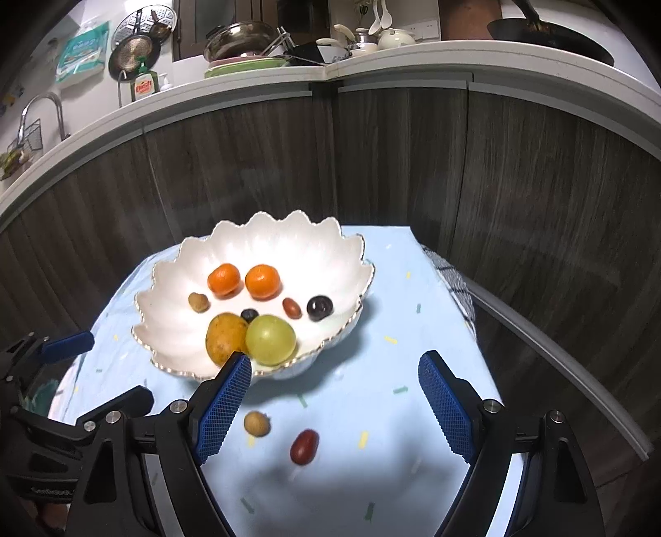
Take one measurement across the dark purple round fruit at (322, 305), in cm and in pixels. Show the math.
True size ≈ 2.9 cm
Edge pixels: (308, 313), (331, 301)
Apparent size = √((331 − 308)² + (313 − 301)²) = 26 px
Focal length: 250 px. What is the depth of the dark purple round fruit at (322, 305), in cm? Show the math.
Distance = focal length × true size ÷ apparent size = 250 × 2.9 ÷ 26 = 27.9 cm
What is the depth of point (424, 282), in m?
0.321
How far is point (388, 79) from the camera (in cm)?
34.6
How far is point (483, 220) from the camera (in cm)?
33.0
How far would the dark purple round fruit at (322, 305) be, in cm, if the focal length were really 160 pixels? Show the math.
Distance = focal length × true size ÷ apparent size = 160 × 2.9 ÷ 26 = 17.8 cm
